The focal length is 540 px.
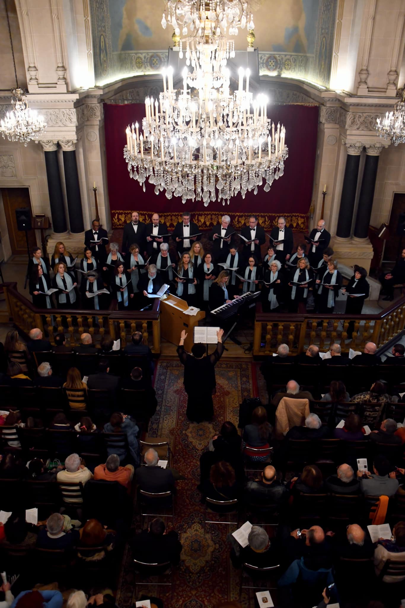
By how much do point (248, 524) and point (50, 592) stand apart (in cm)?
199

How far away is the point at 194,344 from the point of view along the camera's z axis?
293 inches

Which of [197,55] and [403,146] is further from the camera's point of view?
[403,146]

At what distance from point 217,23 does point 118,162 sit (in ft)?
21.1

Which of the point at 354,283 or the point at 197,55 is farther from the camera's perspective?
the point at 354,283

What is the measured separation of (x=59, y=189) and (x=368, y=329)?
23.5 feet

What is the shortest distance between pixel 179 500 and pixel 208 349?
11.3 ft

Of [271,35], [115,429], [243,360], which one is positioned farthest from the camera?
[271,35]

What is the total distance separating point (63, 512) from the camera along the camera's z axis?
6.18 meters

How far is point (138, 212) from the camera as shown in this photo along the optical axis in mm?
12766

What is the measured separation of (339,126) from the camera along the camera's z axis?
38.5 feet

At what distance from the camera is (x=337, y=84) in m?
11.7

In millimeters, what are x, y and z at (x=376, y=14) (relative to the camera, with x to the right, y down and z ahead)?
(3374, -5628, 10562)

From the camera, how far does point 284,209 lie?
1269 cm

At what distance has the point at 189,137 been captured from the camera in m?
6.81

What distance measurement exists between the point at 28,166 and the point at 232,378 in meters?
7.16

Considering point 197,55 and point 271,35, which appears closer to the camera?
point 197,55

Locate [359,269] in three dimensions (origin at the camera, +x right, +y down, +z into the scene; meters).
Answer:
(2.77, -0.62, 9.62)

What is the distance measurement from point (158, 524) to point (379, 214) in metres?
9.79

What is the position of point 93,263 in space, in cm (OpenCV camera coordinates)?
(-208, -77, 1035)

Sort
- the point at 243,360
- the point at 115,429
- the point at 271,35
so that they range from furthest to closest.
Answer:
the point at 271,35 > the point at 243,360 > the point at 115,429

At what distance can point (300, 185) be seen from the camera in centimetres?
1248

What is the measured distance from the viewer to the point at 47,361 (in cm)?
829
